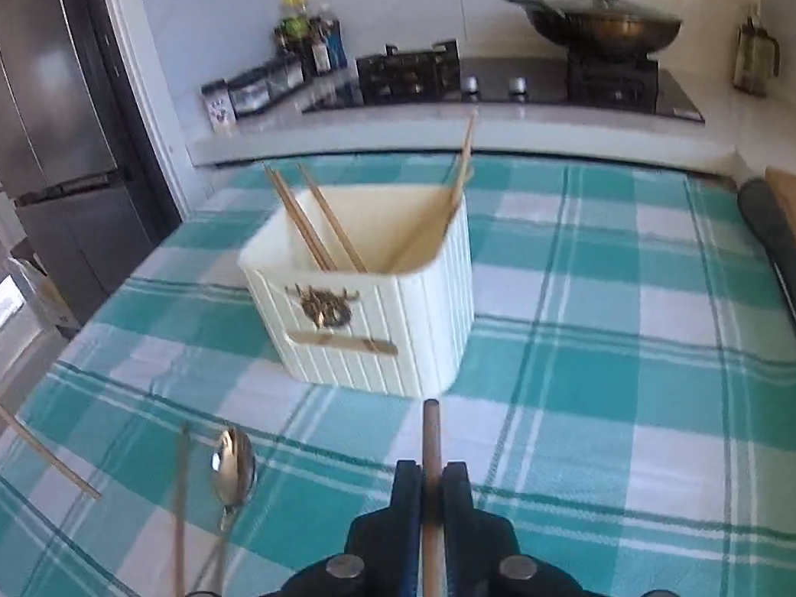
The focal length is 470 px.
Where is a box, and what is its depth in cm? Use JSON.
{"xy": [387, 329], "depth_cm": 33.0}
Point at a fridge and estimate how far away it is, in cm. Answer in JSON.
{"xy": [76, 191], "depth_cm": 96.4}
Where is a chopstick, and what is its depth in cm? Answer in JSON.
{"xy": [340, 232], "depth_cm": 40.6}
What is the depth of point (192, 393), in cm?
41.9
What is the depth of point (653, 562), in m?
0.259
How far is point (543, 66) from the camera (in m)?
0.925
